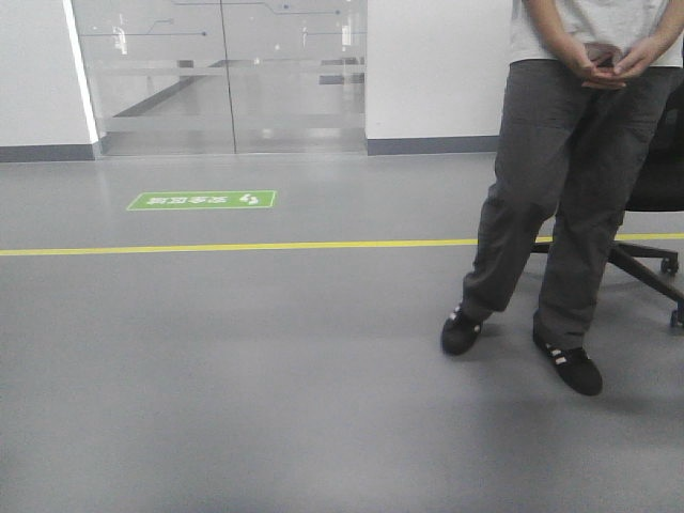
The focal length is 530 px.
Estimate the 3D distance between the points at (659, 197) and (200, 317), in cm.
145.1
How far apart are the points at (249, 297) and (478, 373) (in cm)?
83.8
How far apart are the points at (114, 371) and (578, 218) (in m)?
1.364
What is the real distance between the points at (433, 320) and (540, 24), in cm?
94.5
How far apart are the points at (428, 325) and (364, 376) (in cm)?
34.8
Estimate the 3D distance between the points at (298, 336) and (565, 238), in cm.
84.9
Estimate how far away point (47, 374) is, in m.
1.529
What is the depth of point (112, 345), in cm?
167.3
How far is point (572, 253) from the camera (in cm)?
142.0
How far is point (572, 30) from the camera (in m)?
1.168
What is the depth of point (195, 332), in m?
1.693
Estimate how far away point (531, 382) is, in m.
1.460
